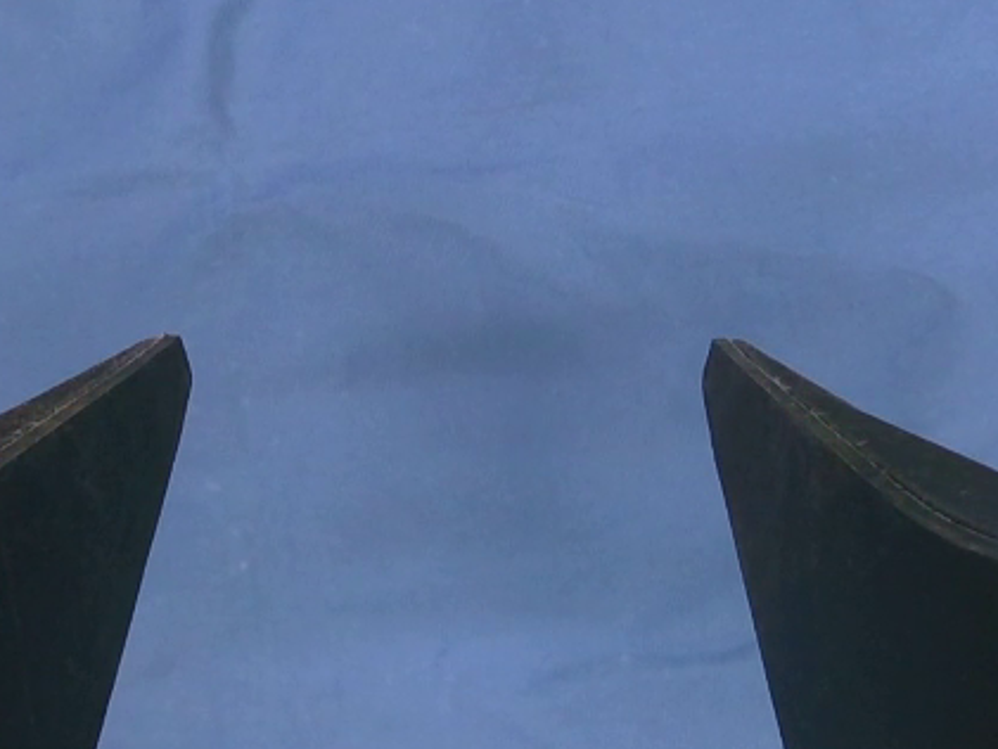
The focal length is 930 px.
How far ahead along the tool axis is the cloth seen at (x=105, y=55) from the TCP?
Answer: 12.0 cm
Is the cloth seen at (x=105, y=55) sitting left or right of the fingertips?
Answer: Left
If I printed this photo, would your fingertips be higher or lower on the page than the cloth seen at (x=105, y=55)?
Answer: Lower
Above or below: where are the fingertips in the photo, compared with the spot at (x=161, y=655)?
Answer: Above
